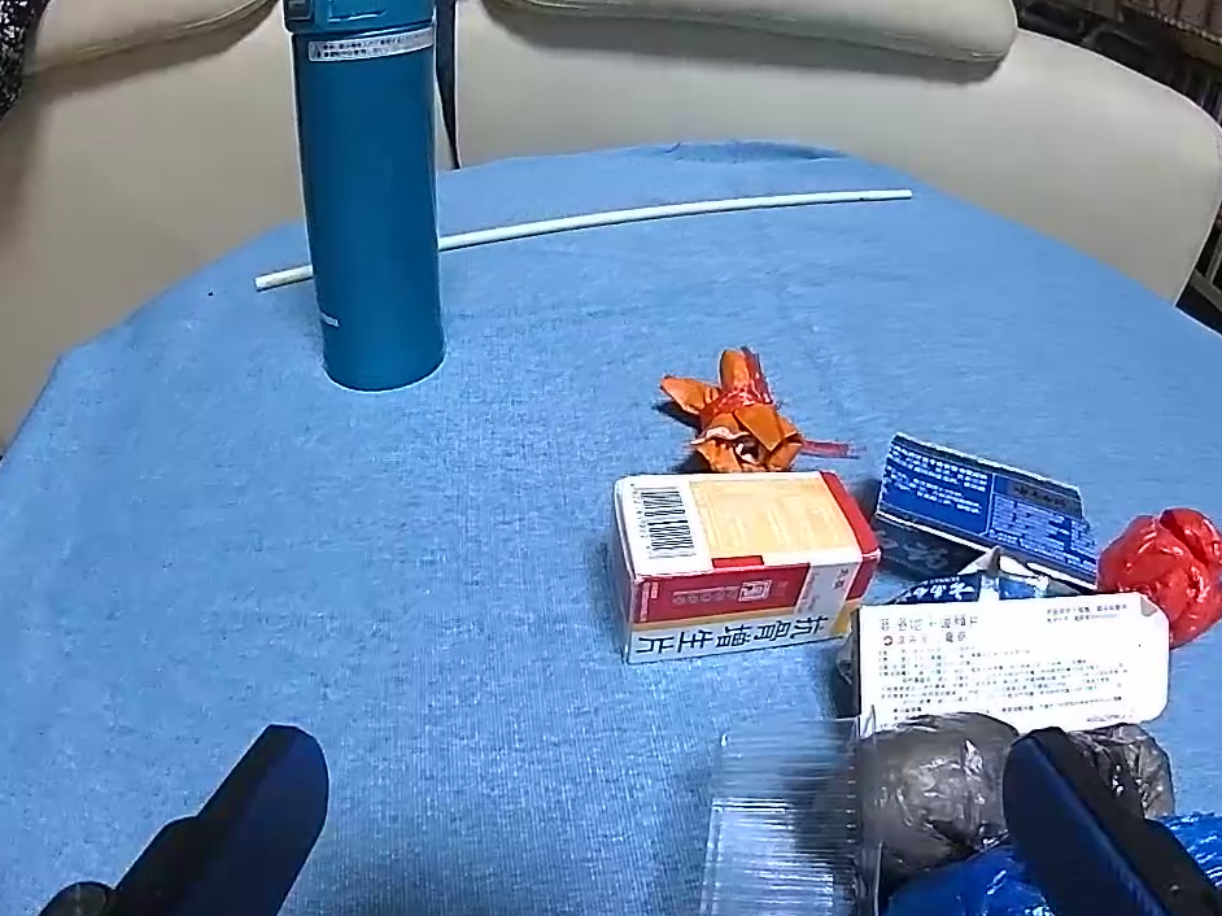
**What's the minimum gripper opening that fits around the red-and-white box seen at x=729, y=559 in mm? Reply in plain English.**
I'd estimate 81 millimetres.

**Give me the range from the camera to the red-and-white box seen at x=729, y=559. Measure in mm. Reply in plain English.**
Around 240 millimetres.

